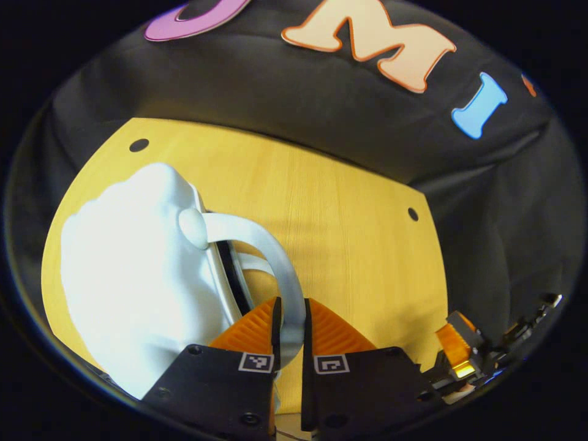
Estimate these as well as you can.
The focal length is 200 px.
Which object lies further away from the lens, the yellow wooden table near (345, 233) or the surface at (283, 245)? The yellow wooden table near (345, 233).
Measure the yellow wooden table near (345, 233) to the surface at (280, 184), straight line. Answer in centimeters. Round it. 19 cm.
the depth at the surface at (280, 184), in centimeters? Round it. 41 cm.
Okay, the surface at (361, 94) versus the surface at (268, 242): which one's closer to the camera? The surface at (268, 242).
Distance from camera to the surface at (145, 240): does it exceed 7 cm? Yes.
